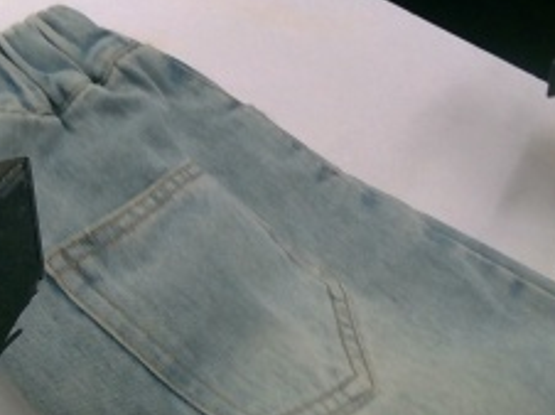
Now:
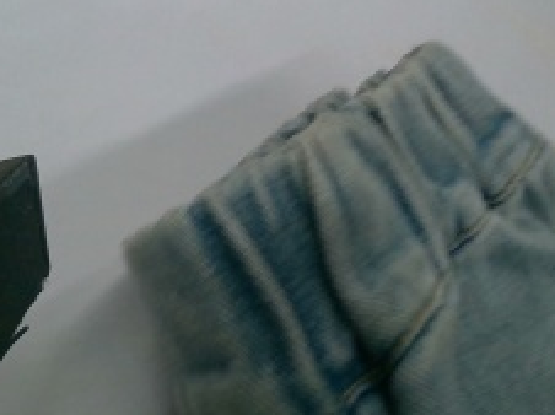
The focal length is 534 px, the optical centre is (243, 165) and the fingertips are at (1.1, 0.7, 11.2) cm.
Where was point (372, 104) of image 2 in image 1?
out of view
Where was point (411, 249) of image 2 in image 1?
[2, 94]
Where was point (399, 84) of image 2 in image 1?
[17, 27]
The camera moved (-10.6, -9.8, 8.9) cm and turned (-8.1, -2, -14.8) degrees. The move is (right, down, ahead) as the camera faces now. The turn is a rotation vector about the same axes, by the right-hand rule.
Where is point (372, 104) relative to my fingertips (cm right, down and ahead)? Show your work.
Same point in image 1: out of view, so can't triangulate
Estimated depth: about 13.4 cm
Right of the camera = (x - centre x) * depth / focal length = (372 - 243) * 13.4 / 534 = 3.2 cm
Down from the camera = (y - centre y) * depth / focal length = (104 - 165) * 13.4 / 534 = -1.5 cm
From the fingertips = (right, down, depth) - fingertips = (3.2, -1.5, 13.4) - (1.1, 0.7, 11.2) = (2.1, -2.2, 2.2) cm
Is that point where the fingertips would close? no
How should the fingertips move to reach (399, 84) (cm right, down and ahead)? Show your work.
Same point in image 1: (17, 27)
Lens distortion: small
With the camera's turn undone = (17, 27) rotated by (8.1, 2, 14.8) degrees = (81, -108)
Shift in x = 81 - 399 = -318 px
Pixels from centre = 81 - 243 = -162 px
Depth = (focal length * move right - pixels from centre * move ahead) / shift = (534 * (-10.6) - (-162) * 8.9) / (-318) = (-5660.4 - (-1441.8)) / (-318) = -4218.6 / (-318) = 13.3 cm
Right of the camera = (x - centre x) * depth / focal length = (399 - 243) * 13.3 / 534 = 3.9 cm
Down from the camera = (y - centre y) * depth / focal length = (84 - 165) * 13.3 / 534 = -2.0 cm
From the fingertips = (right, down, depth) - fingertips = (3.9, -2.0, 13.3) - (1.1, 0.7, 11.2) = (2.8, -2.7, 2.1) cm
Is that point where the fingertips would close? no
